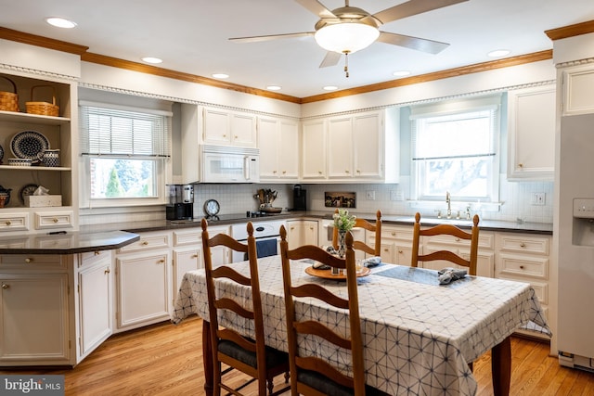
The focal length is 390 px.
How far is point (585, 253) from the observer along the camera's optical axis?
2.65m

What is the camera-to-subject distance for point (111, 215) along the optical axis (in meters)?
3.85

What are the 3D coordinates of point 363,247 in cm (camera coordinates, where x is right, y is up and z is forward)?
(46, -34, 271)

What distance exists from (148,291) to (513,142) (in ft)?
11.6

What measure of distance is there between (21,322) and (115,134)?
190 cm

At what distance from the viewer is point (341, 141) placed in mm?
4887

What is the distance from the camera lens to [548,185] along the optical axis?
3582 mm

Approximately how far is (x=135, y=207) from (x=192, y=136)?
936mm

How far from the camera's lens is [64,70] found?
3105mm

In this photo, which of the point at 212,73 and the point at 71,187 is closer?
the point at 71,187

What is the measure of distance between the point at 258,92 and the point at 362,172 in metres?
1.57

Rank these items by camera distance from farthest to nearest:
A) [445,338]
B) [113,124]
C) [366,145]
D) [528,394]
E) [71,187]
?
1. [366,145]
2. [113,124]
3. [71,187]
4. [528,394]
5. [445,338]

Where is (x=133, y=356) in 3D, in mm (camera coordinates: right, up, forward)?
(-1258, -1219, 3014)

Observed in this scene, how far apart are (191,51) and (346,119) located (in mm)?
2146

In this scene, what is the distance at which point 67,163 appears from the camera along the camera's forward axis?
10.7 ft

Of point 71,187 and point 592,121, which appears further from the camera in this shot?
point 71,187

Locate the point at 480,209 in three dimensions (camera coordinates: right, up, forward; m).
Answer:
(1.88, -0.11, 4.02)

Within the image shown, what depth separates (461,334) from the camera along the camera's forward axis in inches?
54.1

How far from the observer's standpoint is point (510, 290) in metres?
1.89

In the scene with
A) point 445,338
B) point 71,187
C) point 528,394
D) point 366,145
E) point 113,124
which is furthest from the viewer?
point 366,145

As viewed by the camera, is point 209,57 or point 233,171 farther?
point 233,171

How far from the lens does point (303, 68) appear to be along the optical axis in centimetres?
381

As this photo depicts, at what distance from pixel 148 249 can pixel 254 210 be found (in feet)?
5.92
